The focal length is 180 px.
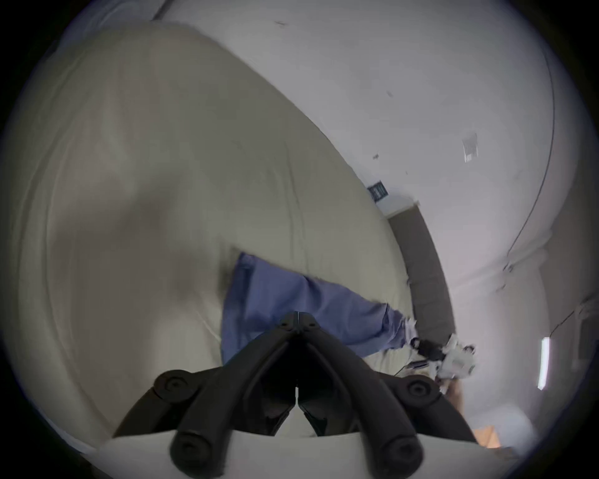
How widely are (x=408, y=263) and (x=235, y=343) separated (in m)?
1.306

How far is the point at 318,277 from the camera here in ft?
1.020

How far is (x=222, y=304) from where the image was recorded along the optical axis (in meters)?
0.163

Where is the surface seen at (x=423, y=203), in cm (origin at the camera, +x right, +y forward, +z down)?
(115.3, 137.5, -34.2)

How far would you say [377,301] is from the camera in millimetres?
528

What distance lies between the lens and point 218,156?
0.744 ft

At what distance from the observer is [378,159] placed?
1056mm

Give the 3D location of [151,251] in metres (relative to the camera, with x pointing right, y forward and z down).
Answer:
(-0.135, 0.124, 0.010)

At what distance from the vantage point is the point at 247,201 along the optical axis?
243mm

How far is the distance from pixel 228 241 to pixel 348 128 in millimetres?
1020

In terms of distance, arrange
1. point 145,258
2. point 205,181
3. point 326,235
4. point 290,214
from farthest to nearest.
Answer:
point 326,235 → point 290,214 → point 205,181 → point 145,258

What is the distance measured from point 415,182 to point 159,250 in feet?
5.149

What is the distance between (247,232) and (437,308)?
1.234 metres

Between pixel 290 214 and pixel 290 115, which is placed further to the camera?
pixel 290 115

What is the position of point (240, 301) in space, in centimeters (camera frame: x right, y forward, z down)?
(-6.2, 17.2, 6.5)

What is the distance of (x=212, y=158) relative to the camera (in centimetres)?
21.6

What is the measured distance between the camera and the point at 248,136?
302mm

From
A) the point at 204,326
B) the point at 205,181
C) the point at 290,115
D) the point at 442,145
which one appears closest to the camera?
the point at 204,326

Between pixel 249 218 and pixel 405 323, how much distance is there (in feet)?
3.284

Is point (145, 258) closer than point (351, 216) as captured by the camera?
Yes

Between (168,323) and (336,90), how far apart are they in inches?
42.39

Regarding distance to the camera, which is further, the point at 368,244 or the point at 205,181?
the point at 368,244

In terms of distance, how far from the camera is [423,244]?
111.5 cm
